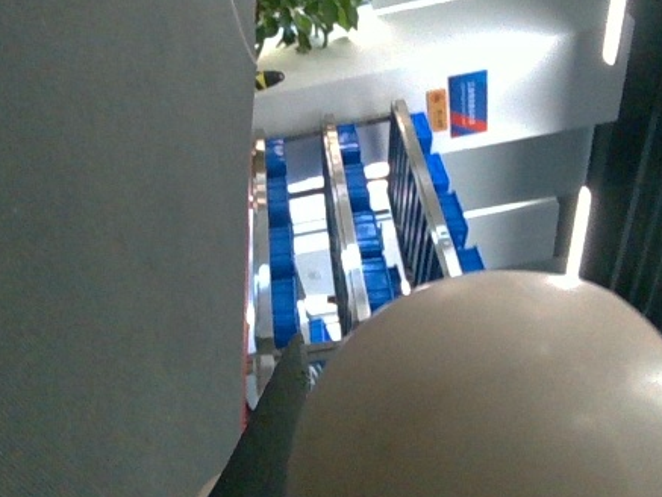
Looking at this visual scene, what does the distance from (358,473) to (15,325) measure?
10.67 inches

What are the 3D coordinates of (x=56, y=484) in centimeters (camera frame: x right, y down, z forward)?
(-14.0, 12.0, 30.9)

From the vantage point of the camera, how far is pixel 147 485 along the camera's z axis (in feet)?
1.380

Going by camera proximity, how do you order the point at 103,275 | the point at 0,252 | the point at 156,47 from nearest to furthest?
the point at 0,252 < the point at 103,275 < the point at 156,47

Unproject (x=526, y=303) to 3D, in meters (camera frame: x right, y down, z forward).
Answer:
(0.026, 0.007, 0.083)

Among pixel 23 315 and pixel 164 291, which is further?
pixel 164 291

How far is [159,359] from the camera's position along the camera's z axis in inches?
19.10

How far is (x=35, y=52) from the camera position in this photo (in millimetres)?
361

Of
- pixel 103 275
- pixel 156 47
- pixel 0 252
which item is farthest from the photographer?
pixel 156 47

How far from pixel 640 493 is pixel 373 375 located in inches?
1.27

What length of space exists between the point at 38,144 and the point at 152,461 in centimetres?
23.5

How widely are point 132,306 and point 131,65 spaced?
0.753ft

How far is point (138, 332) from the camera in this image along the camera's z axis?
1.481 ft

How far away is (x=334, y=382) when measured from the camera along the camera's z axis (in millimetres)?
85

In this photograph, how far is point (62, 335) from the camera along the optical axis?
33.9 cm

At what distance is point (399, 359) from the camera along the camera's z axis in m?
0.080

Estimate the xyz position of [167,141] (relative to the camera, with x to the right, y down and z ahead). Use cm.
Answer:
(-16.7, -11.0, 61.2)

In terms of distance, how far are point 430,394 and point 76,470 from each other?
313 millimetres

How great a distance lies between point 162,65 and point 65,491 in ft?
1.508

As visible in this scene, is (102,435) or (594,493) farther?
(102,435)

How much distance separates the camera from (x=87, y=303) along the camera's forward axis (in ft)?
1.228

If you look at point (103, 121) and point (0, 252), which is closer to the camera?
point (0, 252)

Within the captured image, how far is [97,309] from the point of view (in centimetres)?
38.8
